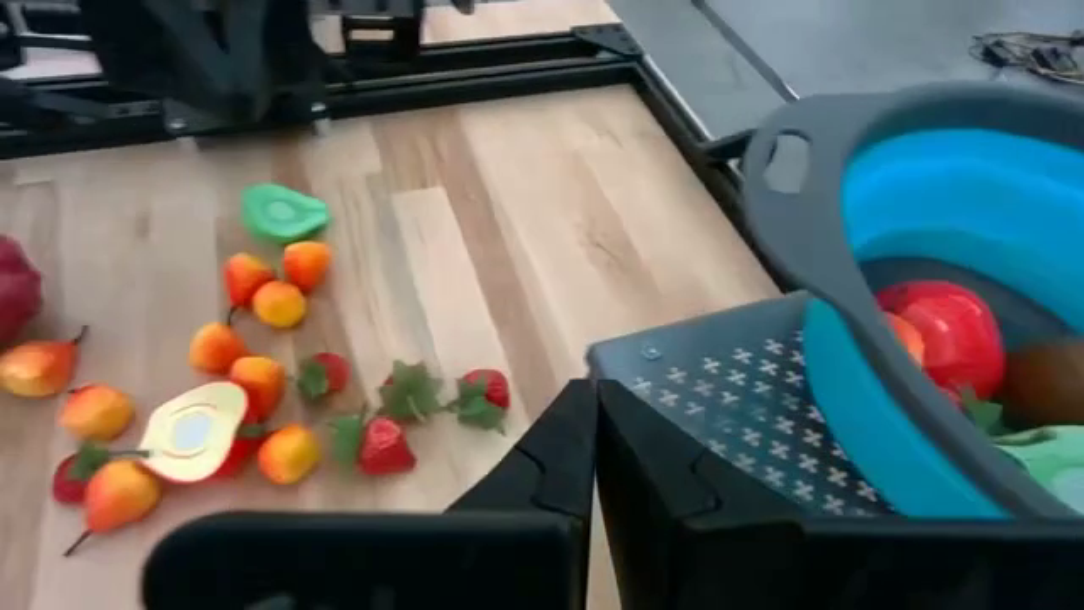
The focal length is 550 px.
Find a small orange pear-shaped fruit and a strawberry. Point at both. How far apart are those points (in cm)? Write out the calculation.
Small orange pear-shaped fruit: pixel (39, 361), depth ≈ 31.2 cm
Strawberry: pixel (492, 378), depth ≈ 33.3 cm
Difference across the image ≈ 25.7 cm
Depth difference = 33.3 - 31.2 = 2.1 cm
Straight-line distance = √(difference across the image² + depth difference²) = √(25.7² + 2.1²) = 25.8 cm
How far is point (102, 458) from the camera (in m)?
0.294
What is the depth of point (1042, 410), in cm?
20.8
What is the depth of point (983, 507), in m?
0.148
